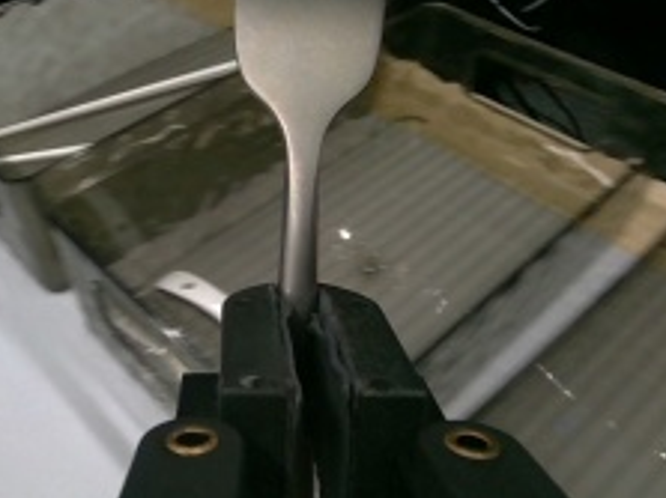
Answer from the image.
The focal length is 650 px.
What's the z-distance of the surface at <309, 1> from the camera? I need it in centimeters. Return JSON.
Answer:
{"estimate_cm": 9.5}
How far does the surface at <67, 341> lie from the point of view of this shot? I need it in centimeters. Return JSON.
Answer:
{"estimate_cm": 29.4}
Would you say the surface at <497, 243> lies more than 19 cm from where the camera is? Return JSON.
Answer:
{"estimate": true}
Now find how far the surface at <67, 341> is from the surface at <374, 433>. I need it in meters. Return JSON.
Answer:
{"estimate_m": 0.259}
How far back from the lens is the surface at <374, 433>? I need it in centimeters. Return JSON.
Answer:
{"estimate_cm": 7.1}
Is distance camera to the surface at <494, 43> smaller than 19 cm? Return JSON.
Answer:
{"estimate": false}
